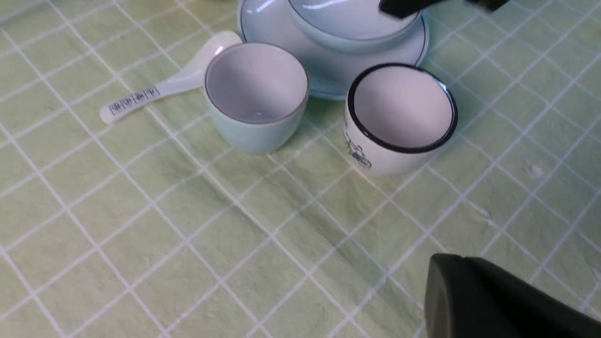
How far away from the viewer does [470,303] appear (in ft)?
0.296

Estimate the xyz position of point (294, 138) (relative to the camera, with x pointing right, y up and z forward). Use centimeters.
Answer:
(-0.7, 3.1, 35.9)

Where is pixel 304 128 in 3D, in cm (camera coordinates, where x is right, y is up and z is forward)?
(0.2, 3.9, 36.5)

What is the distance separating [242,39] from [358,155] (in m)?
0.162

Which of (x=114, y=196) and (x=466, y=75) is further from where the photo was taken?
(x=466, y=75)

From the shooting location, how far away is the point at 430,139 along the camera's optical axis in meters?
0.299

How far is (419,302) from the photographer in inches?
12.19

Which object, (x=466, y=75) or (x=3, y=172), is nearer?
(x=3, y=172)

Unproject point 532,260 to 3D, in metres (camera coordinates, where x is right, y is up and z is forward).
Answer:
(0.180, -0.068, 0.333)

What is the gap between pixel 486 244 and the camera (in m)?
0.335

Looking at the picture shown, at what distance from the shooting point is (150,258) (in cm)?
30.4

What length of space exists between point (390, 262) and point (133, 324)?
18.6 centimetres

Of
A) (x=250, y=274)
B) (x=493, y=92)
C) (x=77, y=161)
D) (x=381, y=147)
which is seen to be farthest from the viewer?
(x=493, y=92)

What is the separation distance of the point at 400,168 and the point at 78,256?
9.34 inches

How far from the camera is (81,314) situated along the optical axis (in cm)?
28.4

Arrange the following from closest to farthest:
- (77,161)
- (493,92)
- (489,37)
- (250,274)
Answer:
1. (250,274)
2. (77,161)
3. (493,92)
4. (489,37)

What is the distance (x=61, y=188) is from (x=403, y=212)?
0.864 feet

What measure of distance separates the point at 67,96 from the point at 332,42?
0.749 ft

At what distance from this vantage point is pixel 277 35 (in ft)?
1.316

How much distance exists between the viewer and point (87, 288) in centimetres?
29.1

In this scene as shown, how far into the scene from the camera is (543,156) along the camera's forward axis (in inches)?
14.87

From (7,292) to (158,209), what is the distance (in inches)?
4.34

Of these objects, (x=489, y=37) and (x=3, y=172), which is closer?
(x=3, y=172)
